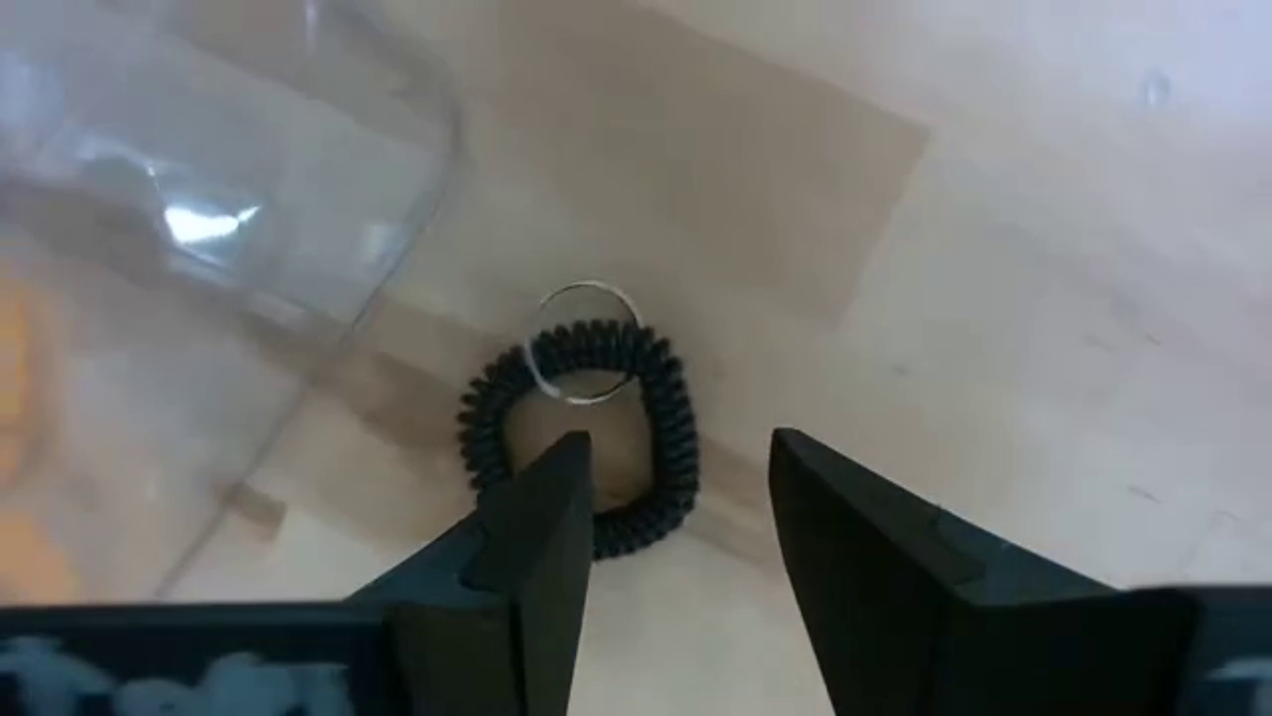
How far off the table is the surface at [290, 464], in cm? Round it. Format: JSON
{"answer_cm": 0}
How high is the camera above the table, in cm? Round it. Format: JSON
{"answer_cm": 14}
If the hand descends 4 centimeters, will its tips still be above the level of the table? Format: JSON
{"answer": false}
